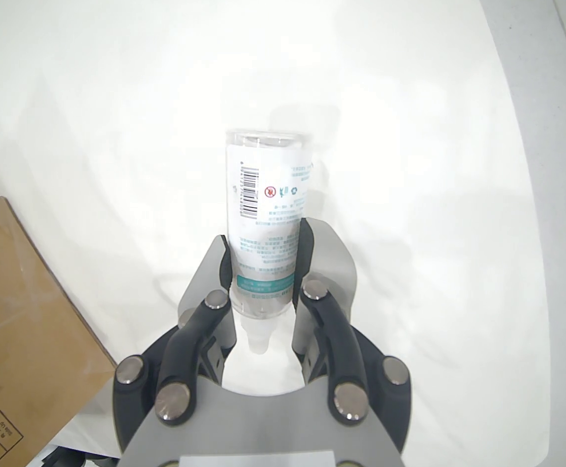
Checking: how far is the spot at pixel (x=39, y=247) from the spot at pixel (x=204, y=60)?
[A] 10 in
[B] 46 in
[C] 22 in
[D] 97 in
[A]
From where the camera is, is the spot at pixel (x=204, y=60) the more distant one compared to the spot at pixel (x=200, y=386)?
[A] Yes
[B] No
[A]
Between the spot at pixel (x=39, y=247) and the spot at pixel (x=396, y=407), which is nearer the lens?
[A] the spot at pixel (x=396, y=407)
[B] the spot at pixel (x=39, y=247)
[A]
Is the spot at pixel (x=236, y=404) nearer to the point the photo was taken from than the spot at pixel (x=55, y=347)?
[A] No
[B] Yes
[B]
Need depth of the spot at pixel (x=41, y=316) from the camera.
[A] 2 in
[B] 3 in
[C] 6 in
[D] 9 in
[D]
